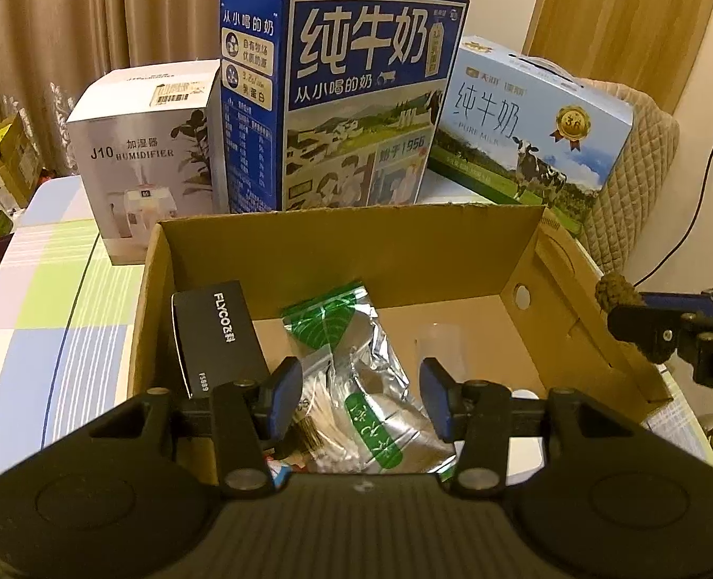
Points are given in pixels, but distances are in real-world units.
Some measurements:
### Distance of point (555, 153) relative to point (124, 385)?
55.7 cm

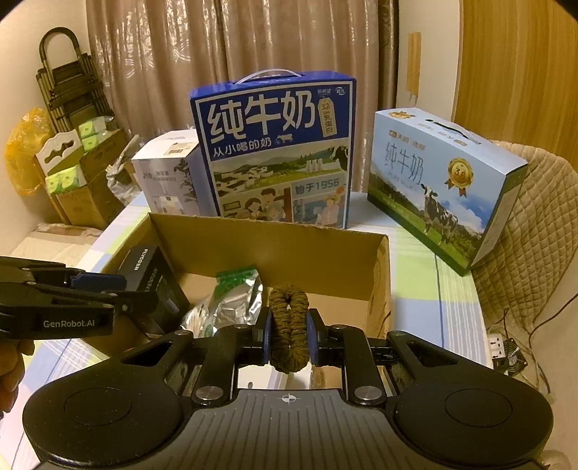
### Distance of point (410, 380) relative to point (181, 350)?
6.8 cm

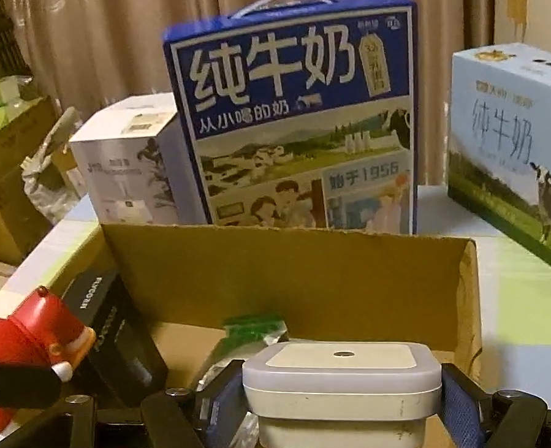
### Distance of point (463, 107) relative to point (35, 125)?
123.3 cm

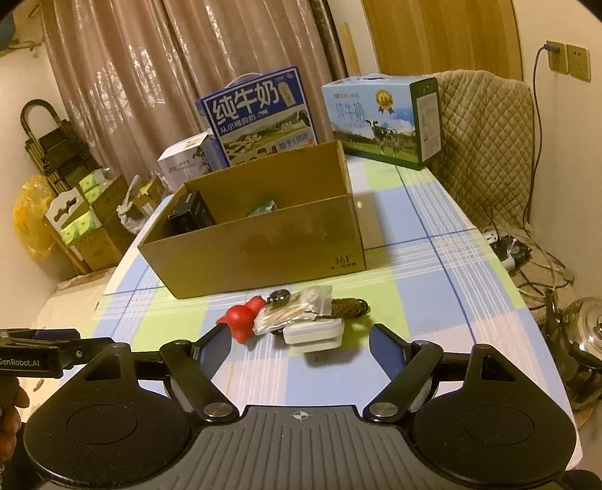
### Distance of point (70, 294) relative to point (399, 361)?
175.2 cm

